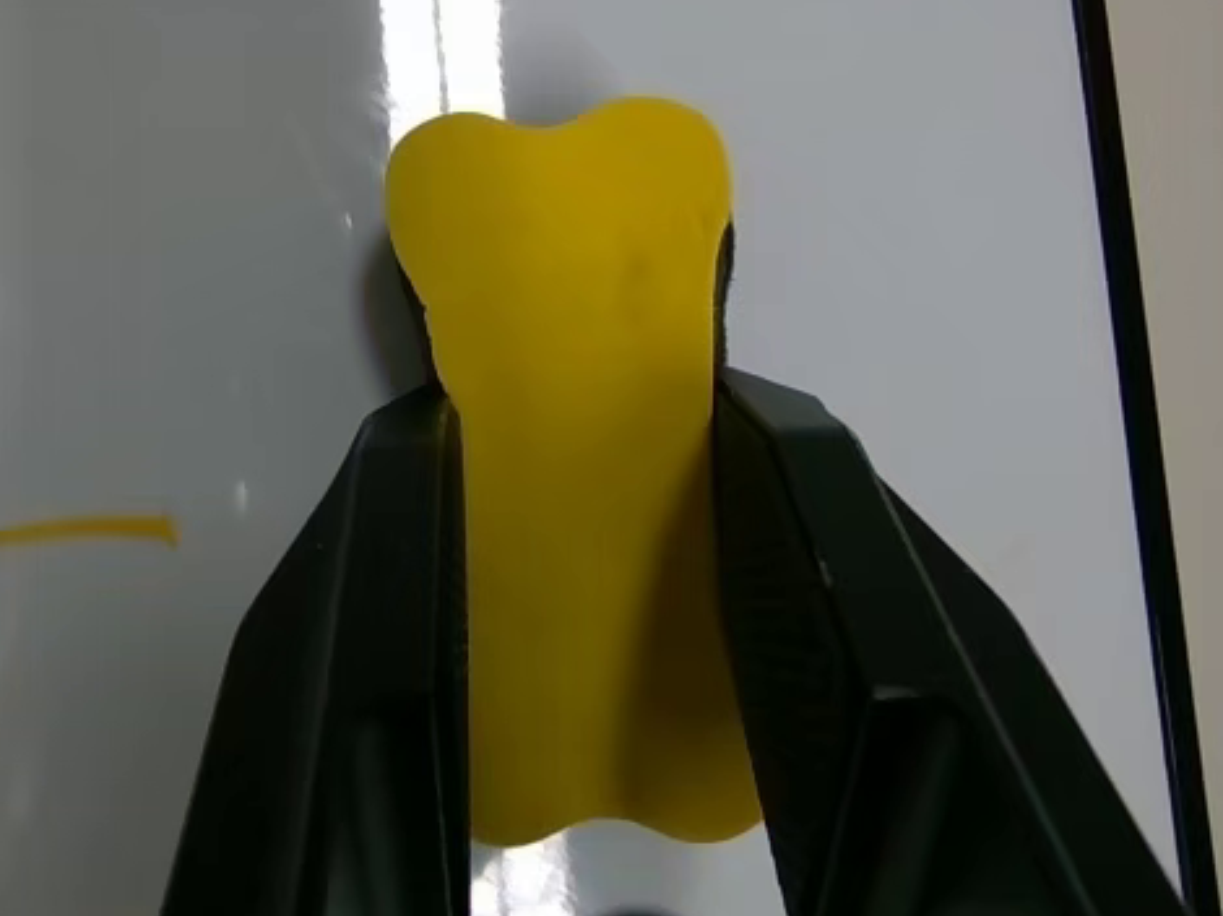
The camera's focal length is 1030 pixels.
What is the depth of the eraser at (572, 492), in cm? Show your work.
Real size ≈ 6.2 cm
Endpoints: (555, 127), (589, 821)
Size in pixels = √((589 - 555)² + (821 - 127)²) = 695 px
Depth = focal length · real size / size in pixels = 1030 · 6.2 / 695 = 9.2 cm
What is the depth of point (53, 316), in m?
0.115
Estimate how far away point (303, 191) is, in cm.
12.1
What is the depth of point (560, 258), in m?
0.093
